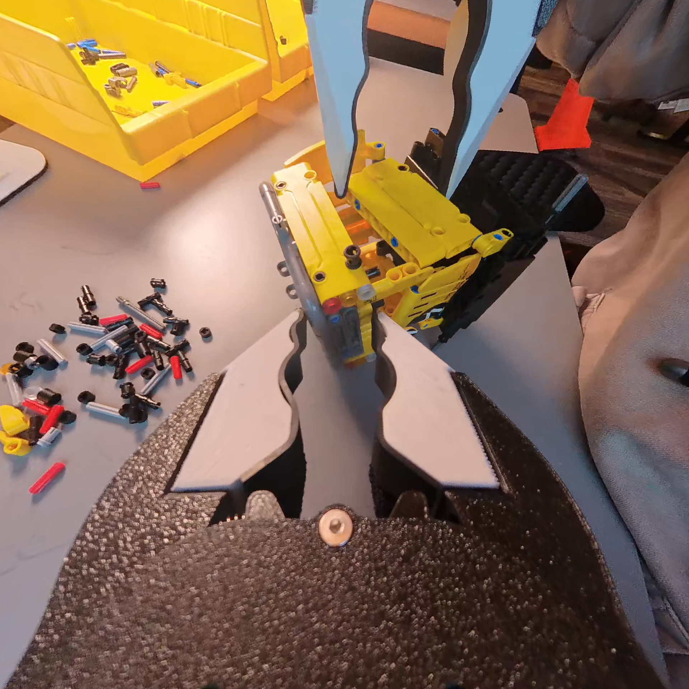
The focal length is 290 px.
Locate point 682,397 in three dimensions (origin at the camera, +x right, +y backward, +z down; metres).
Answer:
(0.197, -0.169, 0.031)

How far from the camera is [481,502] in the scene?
60 millimetres

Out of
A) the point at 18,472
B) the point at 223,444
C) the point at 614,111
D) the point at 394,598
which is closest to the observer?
the point at 394,598

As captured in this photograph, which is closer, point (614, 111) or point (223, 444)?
point (223, 444)

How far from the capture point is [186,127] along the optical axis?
270 millimetres

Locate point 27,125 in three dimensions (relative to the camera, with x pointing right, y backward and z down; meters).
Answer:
(-0.312, -0.285, -0.216)

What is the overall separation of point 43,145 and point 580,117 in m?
2.616

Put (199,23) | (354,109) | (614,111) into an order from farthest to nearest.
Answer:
(614,111), (199,23), (354,109)

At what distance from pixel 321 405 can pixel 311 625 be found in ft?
0.511

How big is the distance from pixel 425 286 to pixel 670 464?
177 millimetres

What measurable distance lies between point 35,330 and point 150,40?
40.1 cm

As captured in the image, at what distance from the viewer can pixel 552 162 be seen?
0.371 meters

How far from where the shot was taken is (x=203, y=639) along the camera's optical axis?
0.131ft

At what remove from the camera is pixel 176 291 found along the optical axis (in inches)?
8.85

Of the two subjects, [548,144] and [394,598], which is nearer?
[394,598]

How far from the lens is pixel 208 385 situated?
90mm

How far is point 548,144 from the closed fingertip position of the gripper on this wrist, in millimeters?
2574

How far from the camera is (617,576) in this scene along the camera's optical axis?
16.9cm

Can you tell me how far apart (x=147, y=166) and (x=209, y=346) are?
0.199 m

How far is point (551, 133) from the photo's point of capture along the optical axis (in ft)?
6.181

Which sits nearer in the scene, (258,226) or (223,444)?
(223,444)

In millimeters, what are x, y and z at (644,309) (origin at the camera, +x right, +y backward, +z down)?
(202, -195, -23)

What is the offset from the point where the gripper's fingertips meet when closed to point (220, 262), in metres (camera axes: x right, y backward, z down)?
(-0.105, -0.092, -0.055)

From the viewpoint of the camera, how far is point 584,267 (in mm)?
296

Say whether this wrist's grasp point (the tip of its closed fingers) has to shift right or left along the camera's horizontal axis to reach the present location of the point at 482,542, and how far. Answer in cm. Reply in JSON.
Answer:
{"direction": "right", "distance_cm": 2.4}

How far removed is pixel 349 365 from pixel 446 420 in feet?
0.397

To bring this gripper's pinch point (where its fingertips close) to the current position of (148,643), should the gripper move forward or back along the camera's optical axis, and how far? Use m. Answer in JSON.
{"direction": "back", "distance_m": 0.113}
